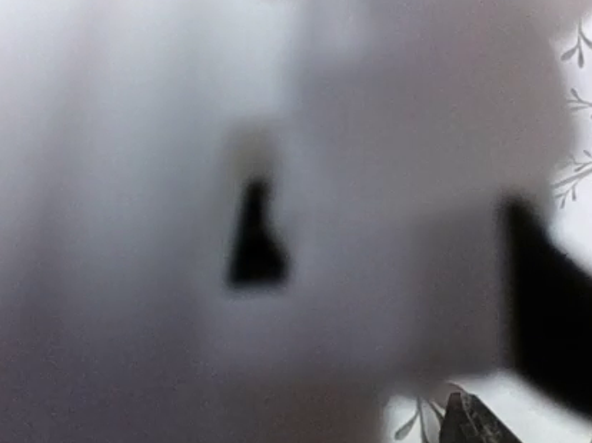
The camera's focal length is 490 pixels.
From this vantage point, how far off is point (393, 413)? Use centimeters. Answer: 12.2
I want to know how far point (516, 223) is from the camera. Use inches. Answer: 4.8
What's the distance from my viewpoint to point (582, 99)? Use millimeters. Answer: 123
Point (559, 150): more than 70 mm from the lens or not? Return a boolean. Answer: true
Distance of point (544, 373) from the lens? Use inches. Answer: 4.2
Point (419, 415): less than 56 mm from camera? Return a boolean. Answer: false
